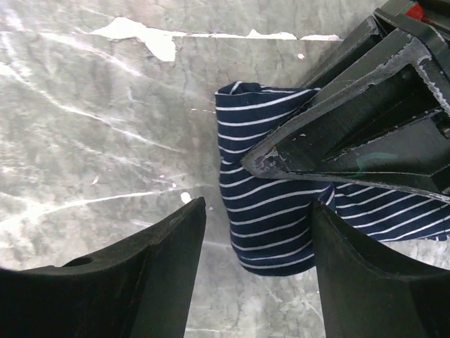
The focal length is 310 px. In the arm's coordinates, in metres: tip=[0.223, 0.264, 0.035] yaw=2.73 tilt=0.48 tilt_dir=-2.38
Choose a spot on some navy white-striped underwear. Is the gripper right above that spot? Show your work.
Navy white-striped underwear: at (393, 215)
Where the gripper would land: (256, 205)
Gap right in the picture ≈ 0.072 m
Gap up in the picture ≈ -0.011 m
Picture right, in the arm's axes = (cos(yaw), sin(yaw)) = (cos(2.73), sin(2.73)) = (-0.916, 0.400)
Picture up, in the arm's axes = (-sin(yaw), cos(yaw)) = (-0.400, -0.916)
Move = gap right × picture right + gap up × picture up = 0.072 × (-0.916, 0.400) + (-0.011) × (-0.400, -0.916) = (-0.062, 0.039) m
New position = tip + move = (0.223, 0.264) + (-0.062, 0.039) = (0.161, 0.303) m
Distance to move = √((-0.062)² + 0.039²) = 0.073 m
Lined up (within 0.02 m)? 0.073 ≥ 0.02, so no
